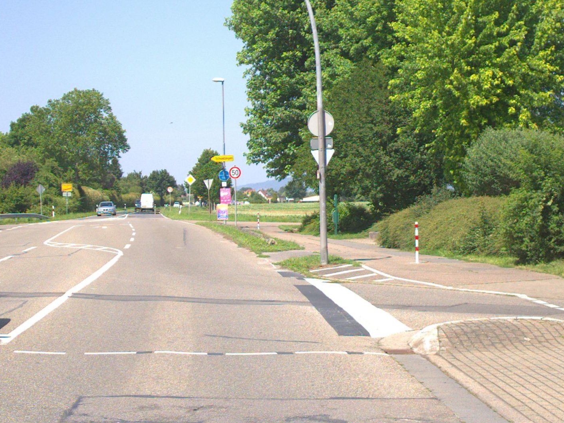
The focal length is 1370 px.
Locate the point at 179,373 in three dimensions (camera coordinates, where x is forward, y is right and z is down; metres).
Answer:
(11.67, -0.88, 1.38)

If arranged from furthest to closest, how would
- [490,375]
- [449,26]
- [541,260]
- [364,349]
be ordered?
[449,26] > [541,260] > [364,349] > [490,375]

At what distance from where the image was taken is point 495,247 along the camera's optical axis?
3322 cm

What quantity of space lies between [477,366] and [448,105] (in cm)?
5121

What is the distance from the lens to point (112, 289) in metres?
22.3

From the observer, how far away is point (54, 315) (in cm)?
1726

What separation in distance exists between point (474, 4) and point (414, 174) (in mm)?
7770

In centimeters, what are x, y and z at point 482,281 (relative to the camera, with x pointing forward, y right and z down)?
(2404, 350, 121)

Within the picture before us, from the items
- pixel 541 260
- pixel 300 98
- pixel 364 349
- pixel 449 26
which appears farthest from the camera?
pixel 300 98

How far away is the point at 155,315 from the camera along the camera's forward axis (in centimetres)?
1741

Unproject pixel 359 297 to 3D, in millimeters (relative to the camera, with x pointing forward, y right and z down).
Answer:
(20984, 1187, 1310)

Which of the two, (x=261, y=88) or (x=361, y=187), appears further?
(x=261, y=88)

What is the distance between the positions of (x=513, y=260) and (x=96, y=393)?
2078 centimetres

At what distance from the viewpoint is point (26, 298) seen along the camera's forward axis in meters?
20.6

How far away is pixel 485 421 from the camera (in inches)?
371

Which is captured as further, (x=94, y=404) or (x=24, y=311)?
(x=24, y=311)

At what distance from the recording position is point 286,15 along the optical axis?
222ft

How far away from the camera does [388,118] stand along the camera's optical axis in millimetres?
57806

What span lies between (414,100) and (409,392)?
147 feet

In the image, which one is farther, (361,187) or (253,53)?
(253,53)

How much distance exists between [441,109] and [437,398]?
147ft

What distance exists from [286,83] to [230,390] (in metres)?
57.6

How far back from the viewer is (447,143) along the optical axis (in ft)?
183
